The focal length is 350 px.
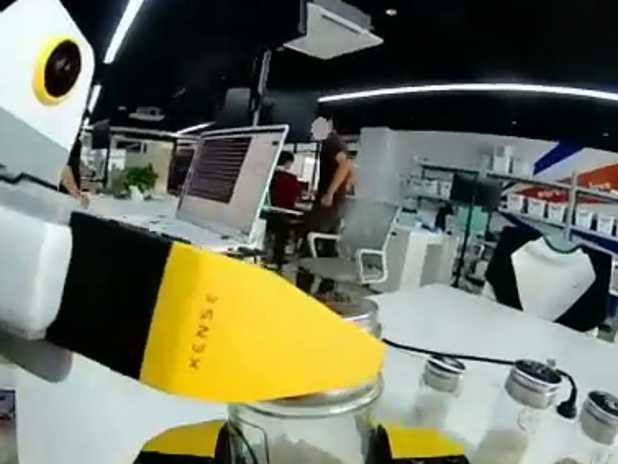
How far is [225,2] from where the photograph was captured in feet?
2.077

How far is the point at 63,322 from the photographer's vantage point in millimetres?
47

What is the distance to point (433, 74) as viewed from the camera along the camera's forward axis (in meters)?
4.005

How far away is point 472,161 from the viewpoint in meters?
5.157

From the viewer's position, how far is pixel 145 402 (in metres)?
0.310

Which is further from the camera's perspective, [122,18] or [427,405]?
[122,18]

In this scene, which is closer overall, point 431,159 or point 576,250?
point 576,250

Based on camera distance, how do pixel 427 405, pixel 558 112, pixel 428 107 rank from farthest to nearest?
pixel 428 107 > pixel 558 112 > pixel 427 405

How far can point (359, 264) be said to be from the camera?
2.242 meters

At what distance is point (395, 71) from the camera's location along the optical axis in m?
4.154

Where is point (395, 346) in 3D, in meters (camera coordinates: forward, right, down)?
(0.565, 0.153, 0.197)

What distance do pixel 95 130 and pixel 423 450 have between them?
463.3 centimetres

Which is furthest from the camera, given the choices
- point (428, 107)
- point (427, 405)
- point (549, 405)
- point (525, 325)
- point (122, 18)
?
point (428, 107)

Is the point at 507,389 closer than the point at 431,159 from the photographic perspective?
Yes

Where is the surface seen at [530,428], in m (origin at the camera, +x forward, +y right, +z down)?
(0.224, 0.200, 0.168)

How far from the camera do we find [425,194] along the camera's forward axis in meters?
5.531

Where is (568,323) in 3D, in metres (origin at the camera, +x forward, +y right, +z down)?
(0.847, 0.831, 0.265)

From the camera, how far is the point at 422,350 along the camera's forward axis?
528 mm

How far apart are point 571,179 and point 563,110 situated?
3.349 ft

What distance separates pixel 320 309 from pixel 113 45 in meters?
4.582

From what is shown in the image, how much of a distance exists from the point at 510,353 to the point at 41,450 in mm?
760

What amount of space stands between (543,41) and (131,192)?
162.80 inches

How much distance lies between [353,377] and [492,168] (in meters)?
5.604
